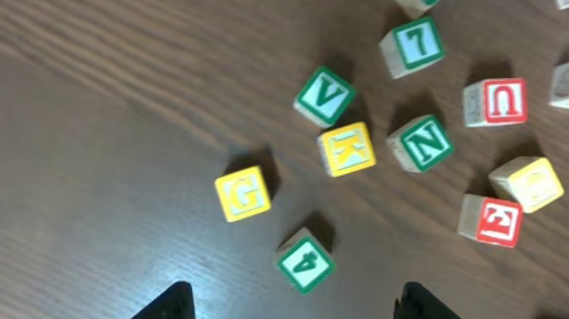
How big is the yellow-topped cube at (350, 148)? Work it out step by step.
True size ~ 3.2 cm
Opposite edges: (323, 157), (370, 142)
Size in the image = sqrt((370 - 323)**2 + (157 - 142)**2) = 49 px
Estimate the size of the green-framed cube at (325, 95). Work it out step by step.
True size ~ 3.5 cm
Opposite edges: (309, 119), (339, 77)
Size in the image = sqrt((339 - 309)**2 + (119 - 77)**2) = 52 px
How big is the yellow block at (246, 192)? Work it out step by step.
True size ~ 3.1 cm
Opposite edges: (221, 201), (266, 186)
Size in the image = sqrt((266 - 221)**2 + (201 - 186)**2) = 47 px
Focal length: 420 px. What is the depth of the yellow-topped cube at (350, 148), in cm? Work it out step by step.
Depth = focal length * true size / size in the image = 420 * 3.2 / 49 = 27.4 cm
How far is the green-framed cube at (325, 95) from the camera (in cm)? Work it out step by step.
Depth = focal length * true size / size in the image = 420 * 3.5 / 52 = 28.3 cm
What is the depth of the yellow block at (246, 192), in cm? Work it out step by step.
Depth = focal length * true size / size in the image = 420 * 3.1 / 47 = 27.7 cm
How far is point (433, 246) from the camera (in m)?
0.310
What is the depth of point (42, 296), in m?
0.299
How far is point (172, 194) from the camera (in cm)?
30.2
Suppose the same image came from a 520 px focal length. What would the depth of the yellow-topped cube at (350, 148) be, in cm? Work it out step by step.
Depth = focal length * true size / size in the image = 520 * 3.2 / 49 = 34.0 cm
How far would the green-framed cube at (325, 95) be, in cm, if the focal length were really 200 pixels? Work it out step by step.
Depth = focal length * true size / size in the image = 200 * 3.5 / 52 = 13.5 cm
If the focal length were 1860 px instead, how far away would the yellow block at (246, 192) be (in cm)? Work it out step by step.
Depth = focal length * true size / size in the image = 1860 * 3.1 / 47 = 122.7 cm
